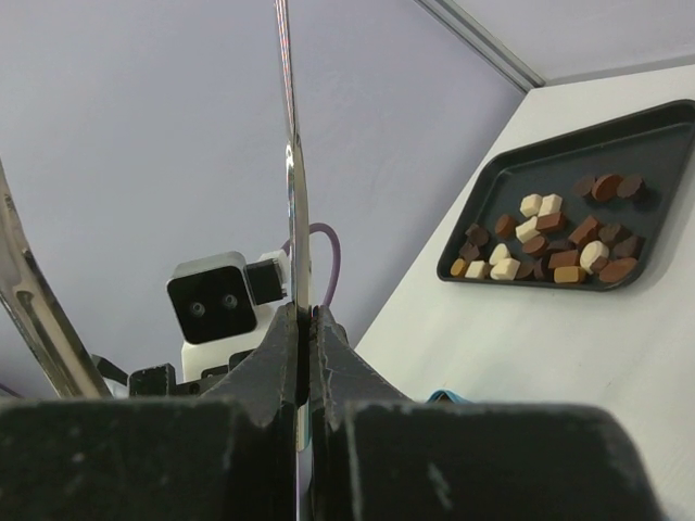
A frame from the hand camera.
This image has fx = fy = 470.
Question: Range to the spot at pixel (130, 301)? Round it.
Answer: 83 centimetres

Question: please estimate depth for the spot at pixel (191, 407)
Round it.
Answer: 3 centimetres

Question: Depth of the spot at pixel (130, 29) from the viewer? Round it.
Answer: 72 centimetres

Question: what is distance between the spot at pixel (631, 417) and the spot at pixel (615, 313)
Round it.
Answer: 11 centimetres

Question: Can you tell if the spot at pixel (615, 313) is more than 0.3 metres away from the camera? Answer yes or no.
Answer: Yes

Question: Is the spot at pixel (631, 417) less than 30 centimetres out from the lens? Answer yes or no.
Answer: No

